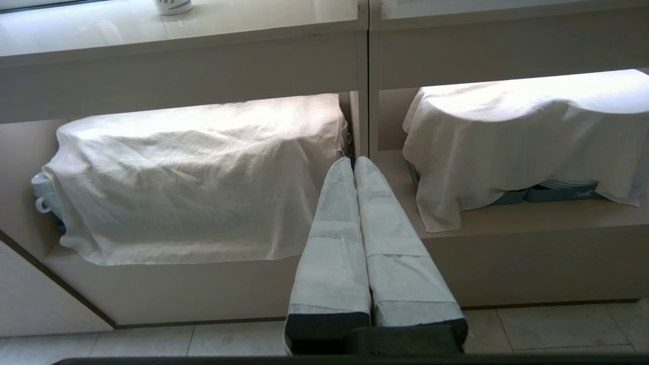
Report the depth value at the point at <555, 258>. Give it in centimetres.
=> 85
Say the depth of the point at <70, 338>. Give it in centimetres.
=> 109
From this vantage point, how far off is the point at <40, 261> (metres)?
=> 0.82
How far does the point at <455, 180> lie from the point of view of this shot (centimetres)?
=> 75
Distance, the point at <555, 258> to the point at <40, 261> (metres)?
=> 1.30
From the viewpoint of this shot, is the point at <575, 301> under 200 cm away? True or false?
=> True.
